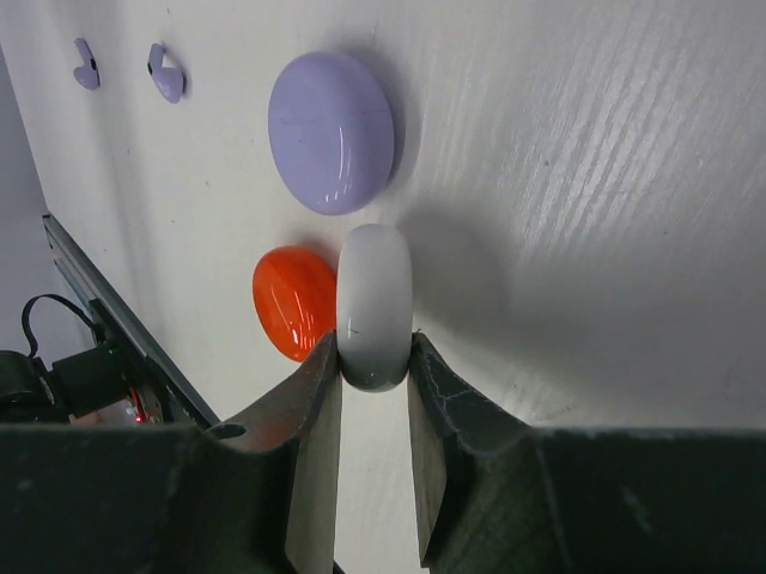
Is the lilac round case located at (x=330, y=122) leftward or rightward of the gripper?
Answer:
Left
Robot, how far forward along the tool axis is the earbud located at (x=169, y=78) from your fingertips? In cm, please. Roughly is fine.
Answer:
Approx. 14 cm
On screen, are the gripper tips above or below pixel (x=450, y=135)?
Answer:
Below
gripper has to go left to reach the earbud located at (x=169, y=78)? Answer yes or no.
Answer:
Yes
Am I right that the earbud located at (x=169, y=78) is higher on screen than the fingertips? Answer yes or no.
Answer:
Yes
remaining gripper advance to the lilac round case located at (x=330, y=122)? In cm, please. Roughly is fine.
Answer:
Approx. 4 cm
